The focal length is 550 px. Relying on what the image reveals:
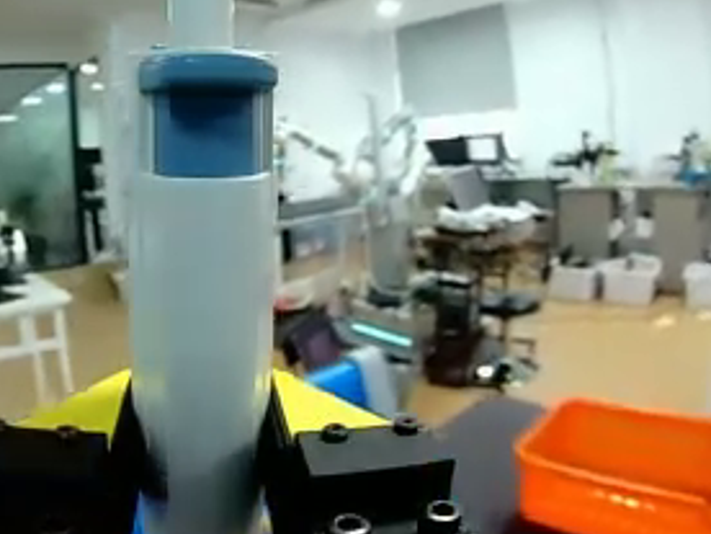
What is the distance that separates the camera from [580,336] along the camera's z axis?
3024 mm

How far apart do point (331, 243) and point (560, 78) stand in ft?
9.685

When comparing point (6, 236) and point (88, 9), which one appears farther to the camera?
point (88, 9)

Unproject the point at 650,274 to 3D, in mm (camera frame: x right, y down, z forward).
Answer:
(1997, 138, 3295)

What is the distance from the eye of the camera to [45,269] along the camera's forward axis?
521.2 centimetres

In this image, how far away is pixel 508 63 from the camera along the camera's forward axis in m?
5.387

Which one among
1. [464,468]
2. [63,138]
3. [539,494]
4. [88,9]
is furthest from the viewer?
[63,138]

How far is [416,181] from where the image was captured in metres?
3.293

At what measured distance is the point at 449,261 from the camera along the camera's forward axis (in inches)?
133.17

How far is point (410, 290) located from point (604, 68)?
10.763 feet

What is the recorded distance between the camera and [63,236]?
17.594ft

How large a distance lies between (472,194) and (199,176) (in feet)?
8.953

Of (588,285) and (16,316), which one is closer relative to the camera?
(16,316)

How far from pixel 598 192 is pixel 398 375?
2557 millimetres

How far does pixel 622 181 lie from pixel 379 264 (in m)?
2.063

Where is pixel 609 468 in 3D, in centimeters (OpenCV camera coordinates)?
(32.7, 25.3, 59.7)

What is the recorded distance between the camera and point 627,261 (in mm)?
3499

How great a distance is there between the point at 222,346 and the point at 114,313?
4177 mm

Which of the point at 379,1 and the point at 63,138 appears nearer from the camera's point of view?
the point at 379,1

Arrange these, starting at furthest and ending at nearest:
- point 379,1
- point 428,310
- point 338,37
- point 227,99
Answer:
point 338,37
point 379,1
point 428,310
point 227,99

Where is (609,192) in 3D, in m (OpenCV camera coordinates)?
(1.849, -0.436, 3.617)

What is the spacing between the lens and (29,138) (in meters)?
4.954

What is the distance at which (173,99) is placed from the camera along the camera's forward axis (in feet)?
0.231
